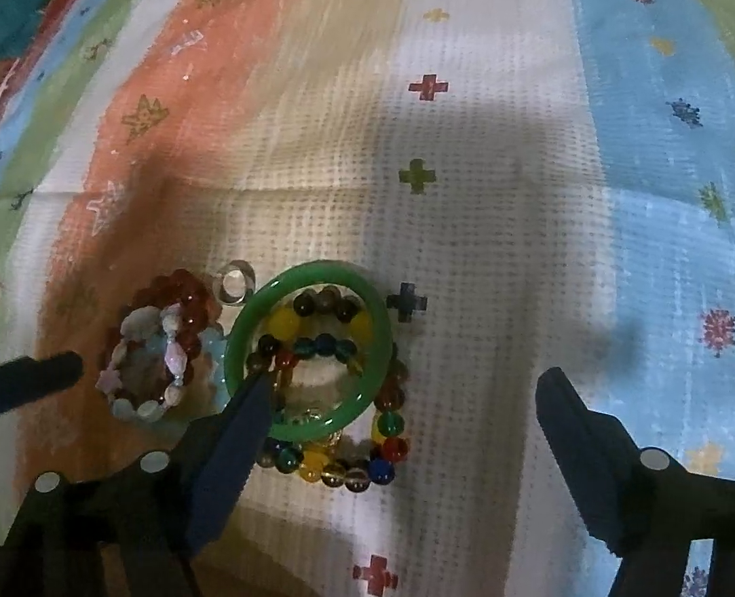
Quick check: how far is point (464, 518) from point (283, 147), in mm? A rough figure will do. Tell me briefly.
Best guess: 191 mm.
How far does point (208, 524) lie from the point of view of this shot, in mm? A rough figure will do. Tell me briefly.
Estimated at 73 mm.
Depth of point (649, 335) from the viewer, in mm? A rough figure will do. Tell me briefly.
138 mm or so.
